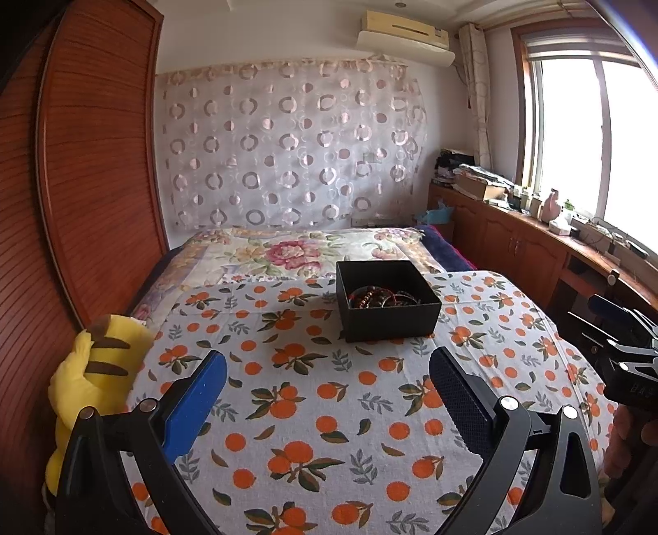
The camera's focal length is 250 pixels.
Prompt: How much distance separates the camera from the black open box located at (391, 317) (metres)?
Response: approximately 0.31 m

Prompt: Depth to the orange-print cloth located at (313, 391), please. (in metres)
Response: approximately 0.26 m

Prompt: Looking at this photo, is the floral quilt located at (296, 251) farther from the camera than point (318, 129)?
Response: no

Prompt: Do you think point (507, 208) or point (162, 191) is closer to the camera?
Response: point (507, 208)

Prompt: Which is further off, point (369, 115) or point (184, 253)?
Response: point (369, 115)

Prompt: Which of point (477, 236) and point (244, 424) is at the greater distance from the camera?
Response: point (477, 236)

